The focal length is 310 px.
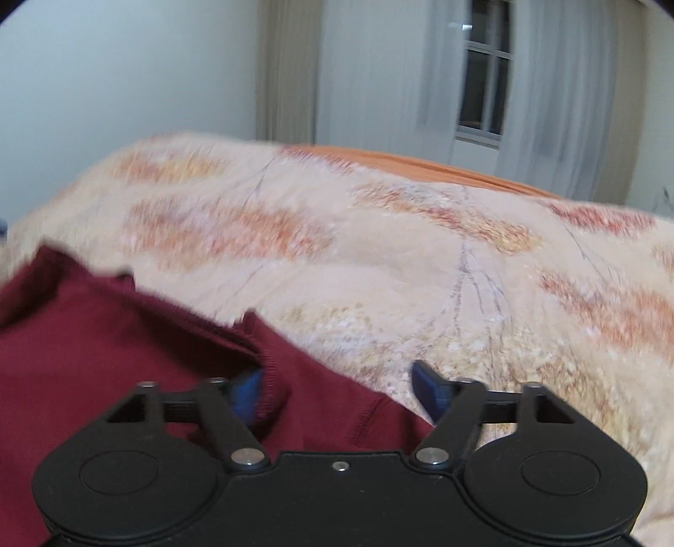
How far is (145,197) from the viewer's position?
1.364 feet

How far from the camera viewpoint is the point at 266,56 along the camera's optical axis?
2.089 metres

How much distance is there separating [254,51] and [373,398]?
9.266ft

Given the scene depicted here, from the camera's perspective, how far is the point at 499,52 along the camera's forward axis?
6.851 feet

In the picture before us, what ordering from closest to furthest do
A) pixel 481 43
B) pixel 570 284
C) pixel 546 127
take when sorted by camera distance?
pixel 570 284 → pixel 546 127 → pixel 481 43

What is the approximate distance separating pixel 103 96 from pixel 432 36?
87.28 inches

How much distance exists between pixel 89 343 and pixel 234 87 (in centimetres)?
249.6

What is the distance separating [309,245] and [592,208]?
57.8 cm

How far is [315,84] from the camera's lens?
217.1 cm

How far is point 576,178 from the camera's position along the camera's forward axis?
6.121ft

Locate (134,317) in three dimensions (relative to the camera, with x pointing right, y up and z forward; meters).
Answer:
(-0.145, -0.019, 0.187)

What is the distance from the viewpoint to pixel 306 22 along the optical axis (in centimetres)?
185.5

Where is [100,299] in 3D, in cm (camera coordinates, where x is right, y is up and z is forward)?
(-19.4, -0.8, 20.0)

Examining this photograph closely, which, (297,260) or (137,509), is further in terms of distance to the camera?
(297,260)

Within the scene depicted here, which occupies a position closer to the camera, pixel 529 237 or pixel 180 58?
pixel 529 237

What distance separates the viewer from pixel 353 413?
0.155 metres

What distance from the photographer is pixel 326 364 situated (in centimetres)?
20.7

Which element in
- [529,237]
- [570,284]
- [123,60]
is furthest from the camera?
[123,60]

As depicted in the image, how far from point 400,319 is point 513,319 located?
100 millimetres

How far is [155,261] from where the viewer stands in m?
0.306

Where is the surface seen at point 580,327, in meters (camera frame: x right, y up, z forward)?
(0.224, -0.035, 0.232)

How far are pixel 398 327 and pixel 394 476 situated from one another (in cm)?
19.3

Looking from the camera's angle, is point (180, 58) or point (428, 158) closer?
point (180, 58)
